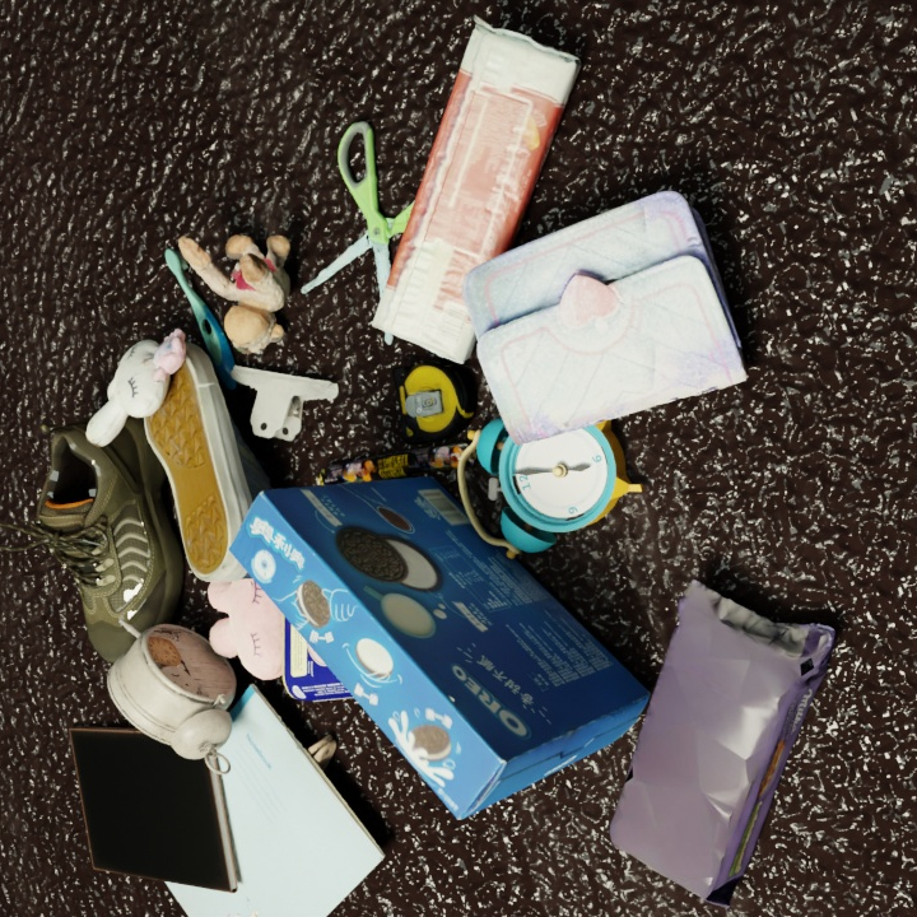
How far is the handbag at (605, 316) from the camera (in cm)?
75.8
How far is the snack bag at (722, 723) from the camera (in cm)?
76.4
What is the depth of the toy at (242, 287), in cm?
93.4
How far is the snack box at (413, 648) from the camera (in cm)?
77.7
